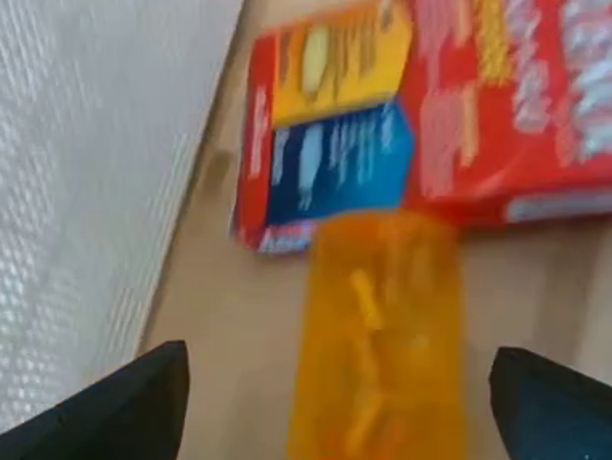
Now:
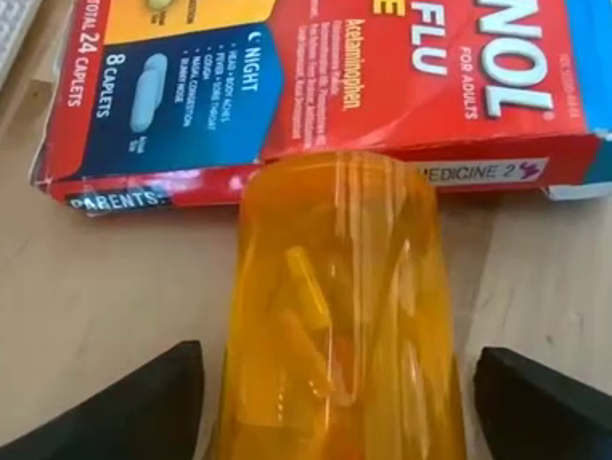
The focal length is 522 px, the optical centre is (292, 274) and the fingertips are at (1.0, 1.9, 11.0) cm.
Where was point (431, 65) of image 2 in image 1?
[531, 122]
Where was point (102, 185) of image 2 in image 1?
[280, 233]
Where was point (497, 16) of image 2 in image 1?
[585, 77]
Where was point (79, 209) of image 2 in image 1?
[265, 252]
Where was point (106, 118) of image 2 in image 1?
[279, 183]
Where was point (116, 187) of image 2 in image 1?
[291, 234]
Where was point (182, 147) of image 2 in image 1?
[338, 203]
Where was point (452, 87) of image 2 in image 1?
[550, 139]
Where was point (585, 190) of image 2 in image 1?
out of view
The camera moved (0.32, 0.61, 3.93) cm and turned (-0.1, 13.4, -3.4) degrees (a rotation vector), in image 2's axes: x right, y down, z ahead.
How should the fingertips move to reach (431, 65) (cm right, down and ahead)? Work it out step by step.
Same point in image 1: (531, 122)
Lens distortion: small
With the camera's turn undone = (531, 122) rotated by (0.1, -13.4, 3.4) degrees = (403, 142)
Disparity in y = 142 − 65 = 77 px
Pixels from centre = 142 − 274 = -132 px
Depth = (focal length × move down − pixels from centre × move ahead) / disparity = (522 × 0.61 − (-132) × 3.93) / 77 = (318.42 − (-518.76)) / 77 = 837.18 / 77 = 10.9 cm
Right of the camera = (x − centre x) × depth / focal length = (431 − 292) × 10.9 / 522 = 2.9 cm
Down from the camera = (y − centre y) × depth / focal length = (65 − 274) × 10.9 / 522 = -4.4 cm
From the fingertips = (right, down, depth) − fingertips = (2.9, -4.4, 10.9) − (1.0, 1.9, 11.0) = (1.9, -6.3, -0.1) cm
Would closing now pinch that exact spot? no
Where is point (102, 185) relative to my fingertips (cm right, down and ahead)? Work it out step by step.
Same point in image 1: (280, 233)
Lens distortion: small
With the camera's turn undone = (280, 233) rotated by (0.1, -13.4, 3.4) degrees = (158, 226)
Disparity in x = 158 − 102 = 56 px
Pixels from centre = 158 − 292 = -134 px
Depth = (focal length × move right − pixels from centre × move ahead) / disparity = (522 × 0.32 − (-134) × 3.93) / 56 = (167.04 − (-526.62)) / 56 = 693.66 / 56 = 12.4 cm
Right of the camera = (x − centre x) × depth / focal length = (102 − 292) × 12.4 / 522 = -4.5 cm
Down from the camera = (y − centre y) × depth / focal length = (185 − 274) × 12.4 / 522 = -2.1 cm
From the fingertips = (right, down, depth) − fingertips = (-4.5, -2.1, 12.4) − (1.0, 1.9, 11.0) = (-5.5, -4.0, 1.4) cm
Would closing now pinch that exact spot? no
